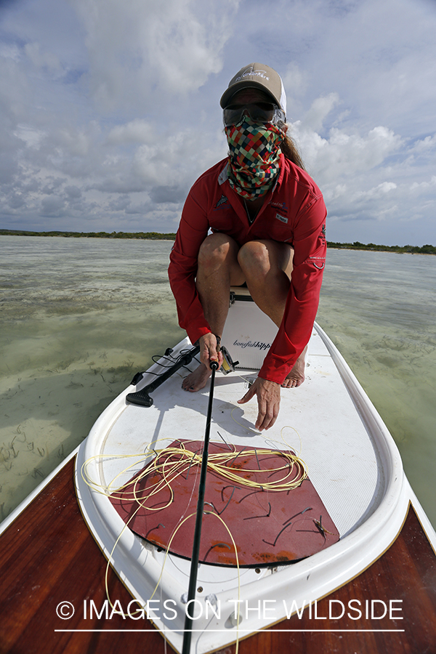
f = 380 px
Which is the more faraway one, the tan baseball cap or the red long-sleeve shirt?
The red long-sleeve shirt.
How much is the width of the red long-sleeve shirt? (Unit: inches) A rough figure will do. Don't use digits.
Nineteen inches.
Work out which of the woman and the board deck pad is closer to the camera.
The board deck pad.
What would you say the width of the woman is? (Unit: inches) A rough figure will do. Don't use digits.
Seventeen inches.
